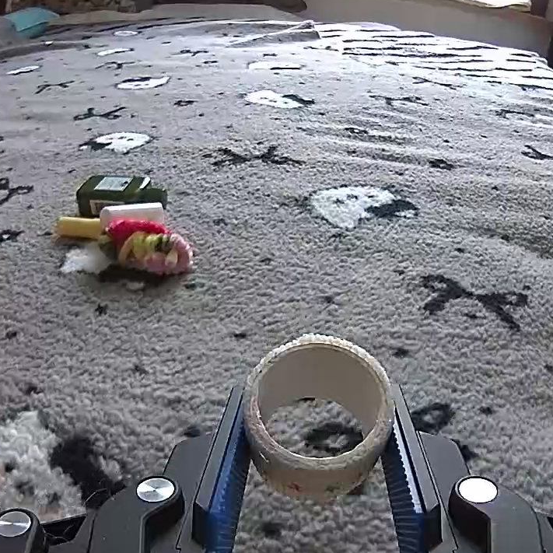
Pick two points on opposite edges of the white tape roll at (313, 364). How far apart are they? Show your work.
Real size: about 3.8 cm
Opposite edges: (318, 335), (318, 498)
Apparent size = 498 - 335 = 163 px
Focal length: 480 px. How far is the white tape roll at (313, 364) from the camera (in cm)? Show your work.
Depth = focal length * real size / apparent size = 480 * 3.8 / 163 = 11.2 cm
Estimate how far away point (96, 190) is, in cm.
39.4
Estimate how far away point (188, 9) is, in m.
1.445
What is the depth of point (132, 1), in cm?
144.8
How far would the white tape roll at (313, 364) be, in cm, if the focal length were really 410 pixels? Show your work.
Depth = focal length * real size / apparent size = 410 * 3.8 / 163 = 9.6 cm
